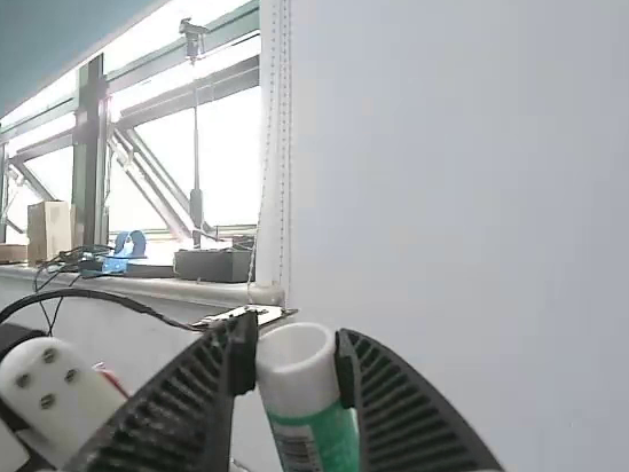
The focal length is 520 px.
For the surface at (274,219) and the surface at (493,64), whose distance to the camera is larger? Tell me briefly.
Farther: the surface at (274,219)
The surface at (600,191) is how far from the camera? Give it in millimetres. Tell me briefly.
452 mm or so.
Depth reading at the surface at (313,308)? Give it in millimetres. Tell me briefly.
672 mm.
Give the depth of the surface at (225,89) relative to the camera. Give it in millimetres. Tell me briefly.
Close to 1022 mm.
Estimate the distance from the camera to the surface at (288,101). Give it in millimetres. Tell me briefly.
That's 715 mm.
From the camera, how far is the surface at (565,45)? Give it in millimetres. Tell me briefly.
The surface at (565,45) sits about 477 mm away.
